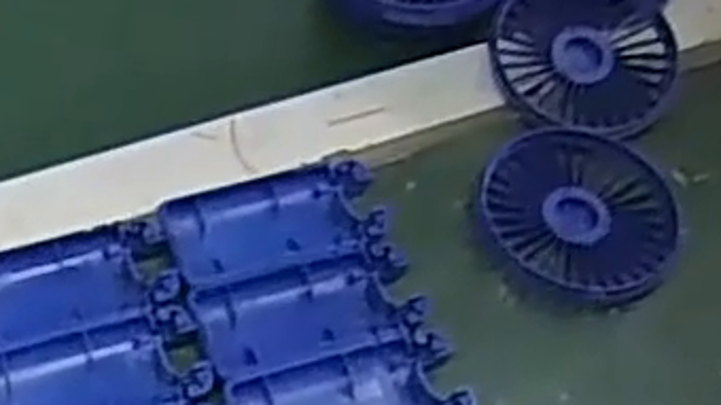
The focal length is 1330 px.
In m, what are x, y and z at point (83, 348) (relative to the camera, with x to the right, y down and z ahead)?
(-0.110, 0.058, 0.520)

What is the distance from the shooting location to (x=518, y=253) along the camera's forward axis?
1.917ft

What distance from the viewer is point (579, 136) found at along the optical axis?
61.6 cm

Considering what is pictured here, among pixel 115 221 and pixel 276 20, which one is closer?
pixel 115 221

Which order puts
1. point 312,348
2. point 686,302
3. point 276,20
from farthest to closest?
point 276,20, point 686,302, point 312,348

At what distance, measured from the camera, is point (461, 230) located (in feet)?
1.933

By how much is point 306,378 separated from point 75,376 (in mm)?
92

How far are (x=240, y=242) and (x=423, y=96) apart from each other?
4.72 inches

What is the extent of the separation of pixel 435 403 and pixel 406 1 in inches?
8.30

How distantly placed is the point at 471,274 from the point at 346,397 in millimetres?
88

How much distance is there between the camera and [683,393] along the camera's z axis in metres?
0.563

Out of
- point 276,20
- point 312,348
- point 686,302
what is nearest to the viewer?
point 312,348

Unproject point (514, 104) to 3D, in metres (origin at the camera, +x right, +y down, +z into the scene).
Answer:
(0.070, -0.044, 0.631)

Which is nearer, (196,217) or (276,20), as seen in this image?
(196,217)

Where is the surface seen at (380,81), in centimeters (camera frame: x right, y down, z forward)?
(0.9, -5.6, 63.0)

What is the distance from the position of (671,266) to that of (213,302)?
198mm

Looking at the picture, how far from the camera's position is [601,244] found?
59.3cm

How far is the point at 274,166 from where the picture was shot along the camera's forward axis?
0.588 meters

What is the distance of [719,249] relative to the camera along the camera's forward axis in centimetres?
60.6

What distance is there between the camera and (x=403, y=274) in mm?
568

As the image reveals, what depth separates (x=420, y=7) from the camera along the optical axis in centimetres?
64.5

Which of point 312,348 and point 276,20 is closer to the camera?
point 312,348

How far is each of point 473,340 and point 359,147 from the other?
0.103 m
